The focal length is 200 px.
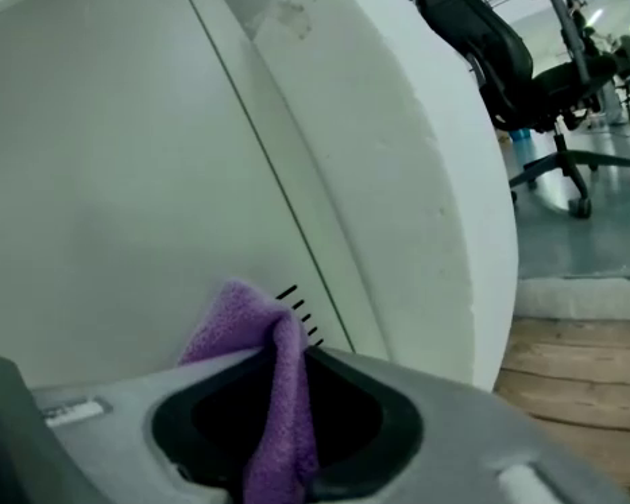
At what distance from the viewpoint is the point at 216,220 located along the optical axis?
9.8 centimetres

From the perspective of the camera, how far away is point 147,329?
77 millimetres

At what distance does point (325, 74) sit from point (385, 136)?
51 mm

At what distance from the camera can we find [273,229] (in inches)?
4.62

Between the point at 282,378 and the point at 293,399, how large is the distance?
0.043 ft

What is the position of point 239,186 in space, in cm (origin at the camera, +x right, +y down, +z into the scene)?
(-4.2, -3.7, 10.6)

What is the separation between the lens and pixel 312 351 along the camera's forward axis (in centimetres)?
9.9

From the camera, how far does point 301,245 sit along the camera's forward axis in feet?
0.421

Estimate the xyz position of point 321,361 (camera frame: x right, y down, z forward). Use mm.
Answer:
(4, 51, 88)

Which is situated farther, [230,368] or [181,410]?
[230,368]

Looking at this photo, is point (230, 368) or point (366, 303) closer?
point (230, 368)

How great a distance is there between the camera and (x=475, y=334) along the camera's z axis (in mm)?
124

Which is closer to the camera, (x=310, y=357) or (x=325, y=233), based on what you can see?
(x=310, y=357)

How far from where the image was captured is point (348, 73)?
8.6 centimetres

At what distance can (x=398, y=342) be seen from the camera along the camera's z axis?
0.549 ft

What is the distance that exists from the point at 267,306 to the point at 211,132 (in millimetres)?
104

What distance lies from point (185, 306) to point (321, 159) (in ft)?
0.402

